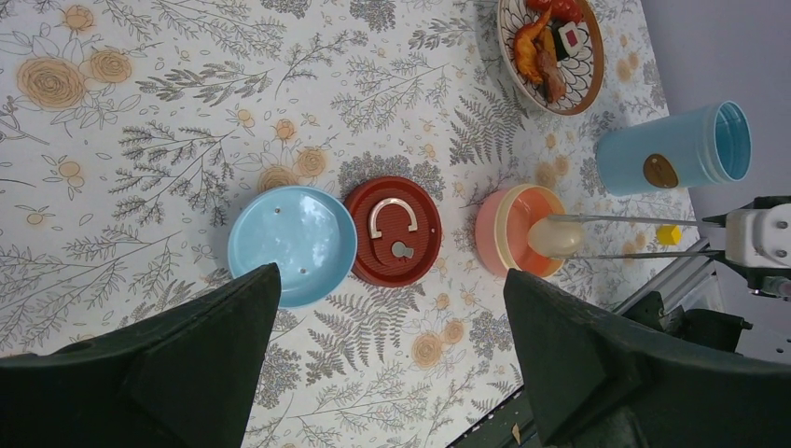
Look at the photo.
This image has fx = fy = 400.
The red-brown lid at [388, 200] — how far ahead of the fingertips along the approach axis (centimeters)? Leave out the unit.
20.6

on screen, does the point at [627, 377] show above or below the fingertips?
below

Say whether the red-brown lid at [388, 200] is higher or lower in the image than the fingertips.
higher

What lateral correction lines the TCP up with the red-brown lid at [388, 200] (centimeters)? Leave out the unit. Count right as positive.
-0.7

